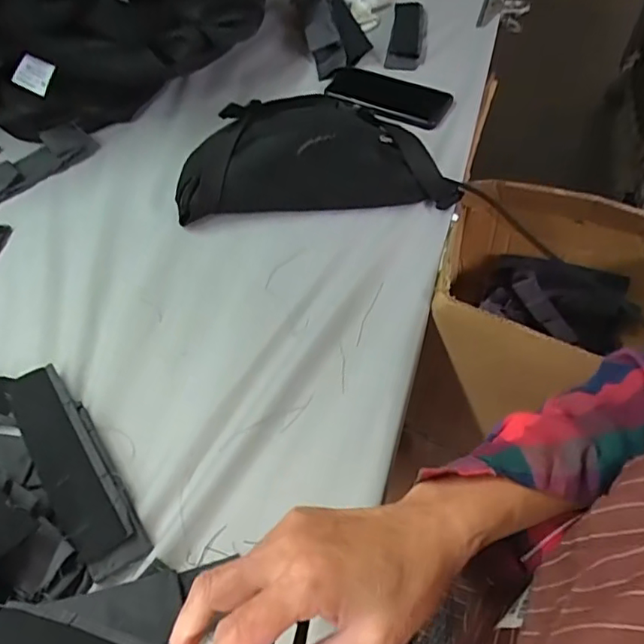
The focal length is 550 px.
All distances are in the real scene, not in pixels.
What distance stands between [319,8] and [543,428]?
0.688m

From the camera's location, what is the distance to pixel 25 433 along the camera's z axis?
0.447m

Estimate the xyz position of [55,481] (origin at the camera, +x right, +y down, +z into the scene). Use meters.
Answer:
(-0.207, 0.124, 0.416)

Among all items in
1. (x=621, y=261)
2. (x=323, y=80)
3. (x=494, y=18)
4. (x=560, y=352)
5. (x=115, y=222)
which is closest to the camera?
(x=560, y=352)

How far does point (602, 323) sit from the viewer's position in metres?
1.046

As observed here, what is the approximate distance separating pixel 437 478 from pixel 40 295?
0.458 metres

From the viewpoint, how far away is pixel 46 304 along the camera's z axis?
56.1cm

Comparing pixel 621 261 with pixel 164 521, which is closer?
pixel 164 521

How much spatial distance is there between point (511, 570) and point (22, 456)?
0.382 metres

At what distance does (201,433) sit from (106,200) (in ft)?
1.099

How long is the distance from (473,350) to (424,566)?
307mm

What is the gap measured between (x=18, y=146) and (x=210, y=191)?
12.37 inches

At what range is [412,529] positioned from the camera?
0.903 feet

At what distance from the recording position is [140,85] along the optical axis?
0.669 meters

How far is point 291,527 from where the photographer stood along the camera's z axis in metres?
0.272

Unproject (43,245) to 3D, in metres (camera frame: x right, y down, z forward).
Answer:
(-0.315, -0.086, 0.612)

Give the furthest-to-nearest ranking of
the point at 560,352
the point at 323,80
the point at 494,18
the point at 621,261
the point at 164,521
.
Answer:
1. the point at 621,261
2. the point at 494,18
3. the point at 323,80
4. the point at 560,352
5. the point at 164,521

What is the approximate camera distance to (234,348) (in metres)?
0.520

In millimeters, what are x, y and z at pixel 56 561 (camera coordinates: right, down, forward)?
(-186, 169, 376)

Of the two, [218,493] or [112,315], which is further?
[112,315]

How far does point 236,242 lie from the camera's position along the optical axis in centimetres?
59.8

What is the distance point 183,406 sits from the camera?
1.599 feet

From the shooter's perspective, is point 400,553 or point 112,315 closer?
point 400,553
